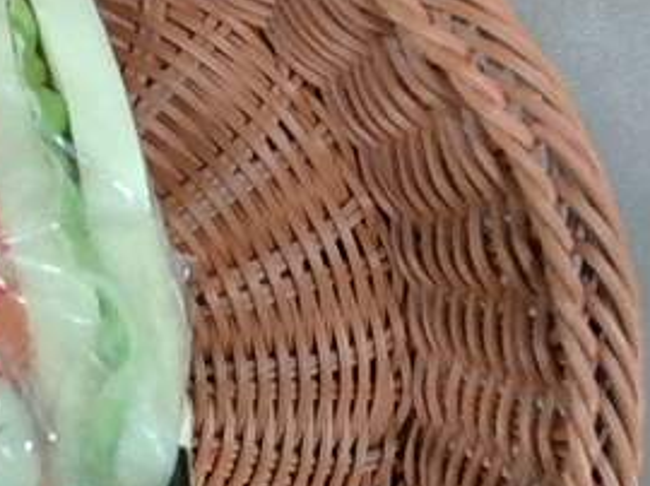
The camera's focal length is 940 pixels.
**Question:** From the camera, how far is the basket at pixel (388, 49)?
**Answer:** 17.9 cm

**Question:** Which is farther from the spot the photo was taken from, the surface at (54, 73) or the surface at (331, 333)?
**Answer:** The surface at (331, 333)

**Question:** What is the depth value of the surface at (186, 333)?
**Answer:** 15.7 cm

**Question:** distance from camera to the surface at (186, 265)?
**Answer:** 21.5 cm

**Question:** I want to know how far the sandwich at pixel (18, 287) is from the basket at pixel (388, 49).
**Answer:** 8.3 cm

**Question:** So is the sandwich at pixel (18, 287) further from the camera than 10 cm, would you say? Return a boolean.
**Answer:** True

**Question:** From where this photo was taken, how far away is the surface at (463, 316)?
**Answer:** 21.6 cm

